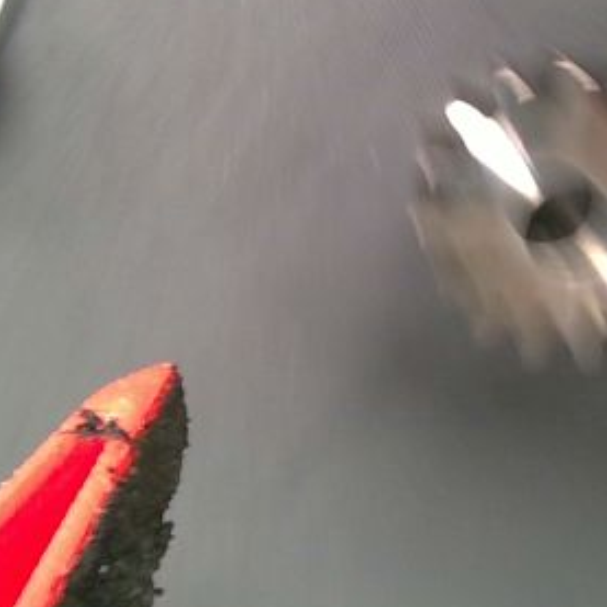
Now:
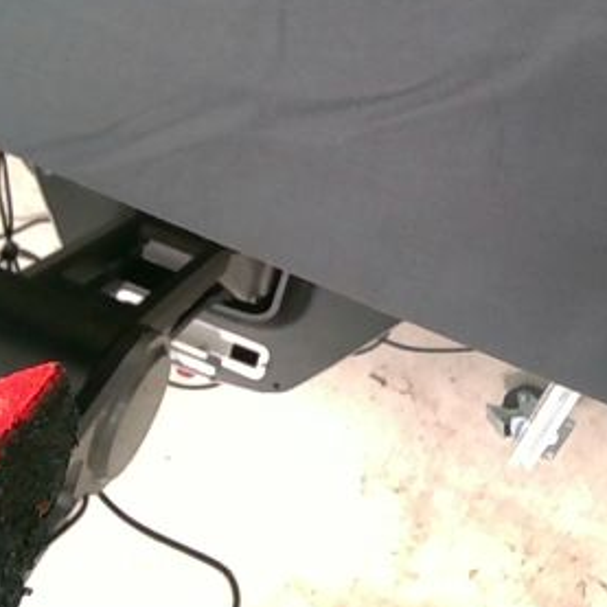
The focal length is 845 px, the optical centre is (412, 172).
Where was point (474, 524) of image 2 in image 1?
out of view
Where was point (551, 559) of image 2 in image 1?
out of view
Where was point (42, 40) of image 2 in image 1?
out of view
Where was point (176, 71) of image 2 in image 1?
out of view
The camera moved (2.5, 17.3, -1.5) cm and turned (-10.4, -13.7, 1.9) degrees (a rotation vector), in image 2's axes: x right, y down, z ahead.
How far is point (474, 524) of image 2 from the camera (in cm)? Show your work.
In image 1: out of view, so can't triangulate
Estimated depth ≈ 173.4 cm
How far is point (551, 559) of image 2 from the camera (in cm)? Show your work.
In image 1: out of view, so can't triangulate
Estimated depth ≈ 173.3 cm
